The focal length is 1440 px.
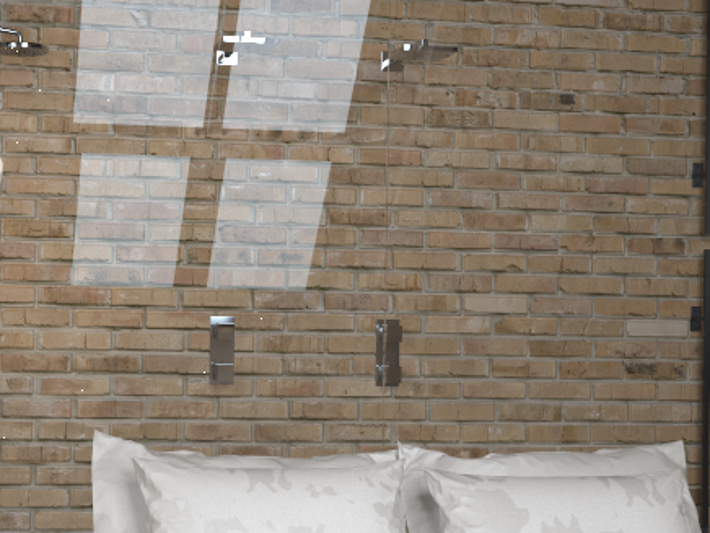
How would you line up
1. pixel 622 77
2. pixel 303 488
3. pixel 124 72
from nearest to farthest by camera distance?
1. pixel 303 488
2. pixel 124 72
3. pixel 622 77

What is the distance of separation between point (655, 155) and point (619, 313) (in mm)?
496

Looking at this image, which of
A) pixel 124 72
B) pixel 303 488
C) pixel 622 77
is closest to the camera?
pixel 303 488

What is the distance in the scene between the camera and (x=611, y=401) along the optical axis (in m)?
4.50

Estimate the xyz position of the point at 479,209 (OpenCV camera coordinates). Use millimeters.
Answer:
(367, -169, 4408)

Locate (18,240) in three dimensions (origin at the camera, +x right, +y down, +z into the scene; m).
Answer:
(-0.95, -0.08, 4.03)

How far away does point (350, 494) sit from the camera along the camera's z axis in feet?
12.2

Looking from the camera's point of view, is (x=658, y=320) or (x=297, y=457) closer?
(x=297, y=457)

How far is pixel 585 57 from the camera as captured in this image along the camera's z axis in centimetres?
451

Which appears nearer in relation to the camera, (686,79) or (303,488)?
(303,488)

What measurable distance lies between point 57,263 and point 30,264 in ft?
0.26

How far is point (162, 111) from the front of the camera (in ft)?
13.6

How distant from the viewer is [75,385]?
4.06 meters

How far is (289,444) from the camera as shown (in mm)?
4222

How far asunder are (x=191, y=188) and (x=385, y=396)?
84 cm

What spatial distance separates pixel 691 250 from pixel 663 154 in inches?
12.0

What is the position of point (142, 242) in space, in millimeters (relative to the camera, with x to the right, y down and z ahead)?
(-611, -71, 4126)

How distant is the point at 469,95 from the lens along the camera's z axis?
4.41 m

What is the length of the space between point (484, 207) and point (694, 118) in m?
0.73

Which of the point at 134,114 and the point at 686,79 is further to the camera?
the point at 686,79

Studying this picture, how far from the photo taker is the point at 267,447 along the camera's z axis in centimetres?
421

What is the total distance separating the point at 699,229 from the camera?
4597 mm

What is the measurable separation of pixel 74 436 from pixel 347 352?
0.84 metres
